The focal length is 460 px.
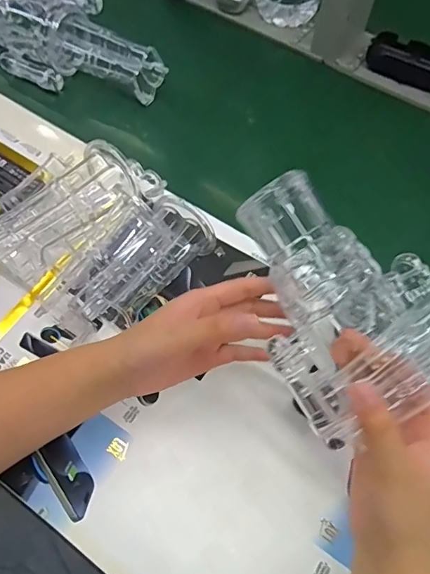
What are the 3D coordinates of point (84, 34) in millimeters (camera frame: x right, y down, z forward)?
(-169, -314, 622)

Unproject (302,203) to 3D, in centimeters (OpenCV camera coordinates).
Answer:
(5.7, -5.3, 32.2)

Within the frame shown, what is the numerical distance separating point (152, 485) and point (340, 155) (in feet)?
1.523

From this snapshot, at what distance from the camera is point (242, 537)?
369 millimetres

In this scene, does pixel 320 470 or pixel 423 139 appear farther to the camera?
pixel 423 139

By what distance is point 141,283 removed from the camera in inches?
17.16

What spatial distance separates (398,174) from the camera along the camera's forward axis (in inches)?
25.02

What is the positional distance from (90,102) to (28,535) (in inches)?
20.94

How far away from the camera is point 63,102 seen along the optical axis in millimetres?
621

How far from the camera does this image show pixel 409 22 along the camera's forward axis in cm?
94.6

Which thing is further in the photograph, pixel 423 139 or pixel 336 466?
pixel 423 139

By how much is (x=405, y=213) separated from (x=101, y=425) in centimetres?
47.6

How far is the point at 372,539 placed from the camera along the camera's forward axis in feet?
0.928

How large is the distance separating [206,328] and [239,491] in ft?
0.565

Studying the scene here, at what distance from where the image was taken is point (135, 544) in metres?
0.359

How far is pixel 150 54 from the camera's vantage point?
591 millimetres

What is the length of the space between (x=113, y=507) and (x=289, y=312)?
8.74 inches

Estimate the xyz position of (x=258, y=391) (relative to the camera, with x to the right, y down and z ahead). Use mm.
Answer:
(38, 98, 413)

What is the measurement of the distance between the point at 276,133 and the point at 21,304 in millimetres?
374

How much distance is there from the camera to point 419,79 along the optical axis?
643mm
